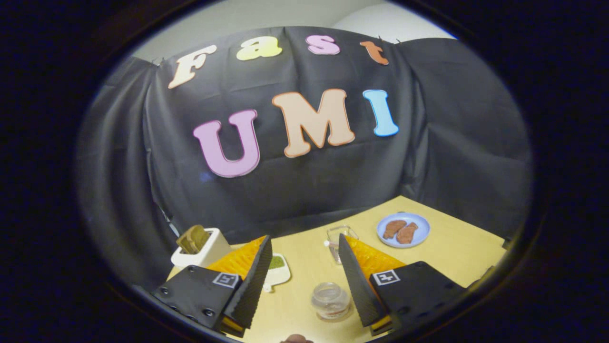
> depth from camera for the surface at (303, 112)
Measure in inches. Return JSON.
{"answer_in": 23.8}
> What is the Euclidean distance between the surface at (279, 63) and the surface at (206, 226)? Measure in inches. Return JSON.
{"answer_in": 37.0}
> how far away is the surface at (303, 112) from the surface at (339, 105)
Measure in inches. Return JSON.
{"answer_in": 7.0}
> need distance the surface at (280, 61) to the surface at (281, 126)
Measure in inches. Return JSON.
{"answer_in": 15.2}
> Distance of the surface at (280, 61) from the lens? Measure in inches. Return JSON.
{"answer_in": 20.4}
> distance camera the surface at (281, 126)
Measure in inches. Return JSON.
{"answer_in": 23.4}
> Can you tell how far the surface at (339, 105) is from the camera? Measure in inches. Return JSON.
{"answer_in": 25.1}
